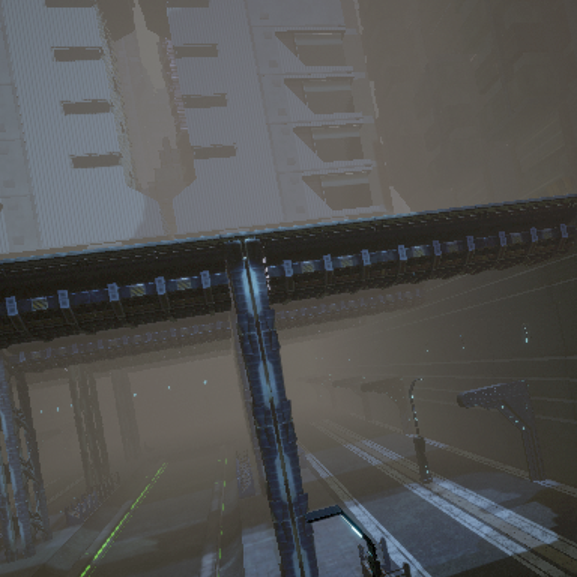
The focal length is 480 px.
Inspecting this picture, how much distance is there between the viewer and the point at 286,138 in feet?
197

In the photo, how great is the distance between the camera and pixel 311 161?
5990 centimetres

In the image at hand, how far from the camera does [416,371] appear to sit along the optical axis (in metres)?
35.9

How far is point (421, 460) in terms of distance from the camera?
24.6m

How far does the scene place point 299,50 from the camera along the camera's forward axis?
6279 centimetres

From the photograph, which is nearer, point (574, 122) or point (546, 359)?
point (546, 359)

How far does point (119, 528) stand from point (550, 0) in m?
50.5

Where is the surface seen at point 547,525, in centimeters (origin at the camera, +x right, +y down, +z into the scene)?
(984, 897, 1629)

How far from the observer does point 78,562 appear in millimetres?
25621

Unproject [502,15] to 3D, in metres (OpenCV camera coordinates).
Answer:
(17.88, -22.30, 39.75)

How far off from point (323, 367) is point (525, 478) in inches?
2154

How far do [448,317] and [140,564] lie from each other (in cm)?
2231

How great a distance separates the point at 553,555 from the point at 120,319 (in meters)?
15.9

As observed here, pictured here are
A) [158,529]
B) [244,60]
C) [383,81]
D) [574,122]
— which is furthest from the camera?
[383,81]

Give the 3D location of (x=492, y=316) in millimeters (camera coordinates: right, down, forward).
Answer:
(10959, 1505, 24390)

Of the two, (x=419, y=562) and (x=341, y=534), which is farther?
(x=341, y=534)

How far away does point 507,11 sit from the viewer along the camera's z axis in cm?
3920

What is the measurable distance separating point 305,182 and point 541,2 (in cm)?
2992

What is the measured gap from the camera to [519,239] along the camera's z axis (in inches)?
677

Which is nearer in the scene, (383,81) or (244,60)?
(244,60)

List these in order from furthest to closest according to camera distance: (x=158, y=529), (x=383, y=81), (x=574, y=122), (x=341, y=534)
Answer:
(x=383, y=81), (x=574, y=122), (x=158, y=529), (x=341, y=534)

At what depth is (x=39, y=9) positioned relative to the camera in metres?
59.4

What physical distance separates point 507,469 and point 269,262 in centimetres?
1793
